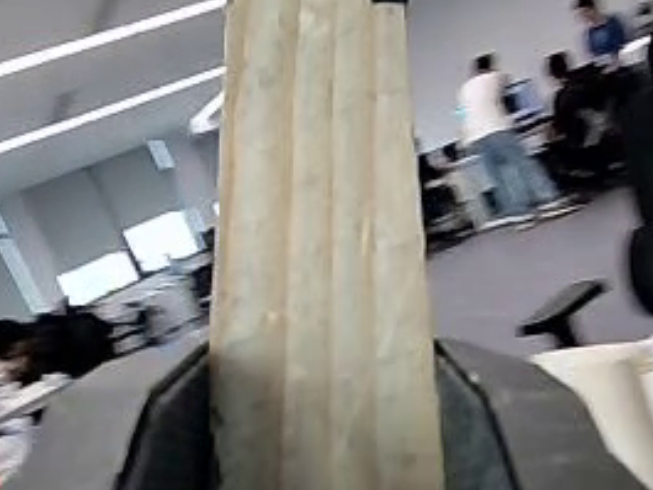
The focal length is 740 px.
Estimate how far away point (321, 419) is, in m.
0.09
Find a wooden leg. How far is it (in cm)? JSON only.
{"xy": [321, 210], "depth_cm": 9.9}
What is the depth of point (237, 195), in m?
0.10
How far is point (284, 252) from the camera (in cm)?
9.6
